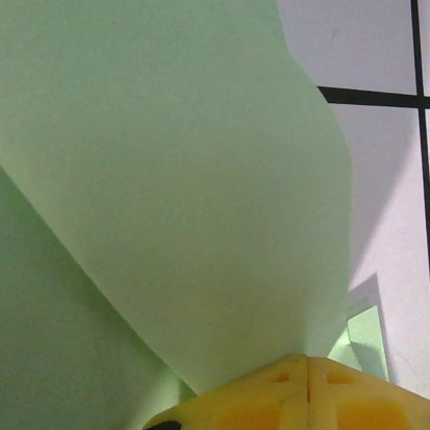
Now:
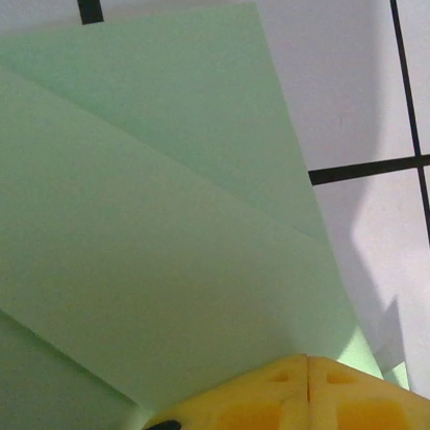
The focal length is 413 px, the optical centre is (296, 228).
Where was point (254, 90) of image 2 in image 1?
out of view
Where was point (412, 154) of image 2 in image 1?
[414, 93]
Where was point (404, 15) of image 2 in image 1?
out of view
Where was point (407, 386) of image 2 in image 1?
[384, 345]
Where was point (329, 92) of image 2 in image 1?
[322, 1]
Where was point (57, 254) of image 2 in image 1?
out of view
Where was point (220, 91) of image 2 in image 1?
out of view
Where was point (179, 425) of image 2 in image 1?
on the gripper
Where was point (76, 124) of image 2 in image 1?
out of view
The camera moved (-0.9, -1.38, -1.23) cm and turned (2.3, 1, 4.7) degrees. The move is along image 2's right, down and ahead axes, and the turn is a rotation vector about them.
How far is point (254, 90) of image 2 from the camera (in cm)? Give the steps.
In image 1: out of view, so can't triangulate
Estimated depth ≈ 8.9 cm
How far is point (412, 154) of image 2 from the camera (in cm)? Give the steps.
In image 1: (414, 93)
Lens distortion: small
With the camera's turn undone = (414, 93) rotated by (-2.3, -1, -4.7) degrees = (394, 103)
Parallax in y = 103 − 154 = -51 px
Pixels from centre = 103 − 228 = -125 px
Depth = (focal length × move down − pixels from centre × move ahead) ÷ parallax = (413 × (-1.38) − (-125) × (-1.23)) ÷ (-51) = (-569.94 − 153.75) ÷ (-51) = -723.69 ÷ (-51) = 14.2 cm
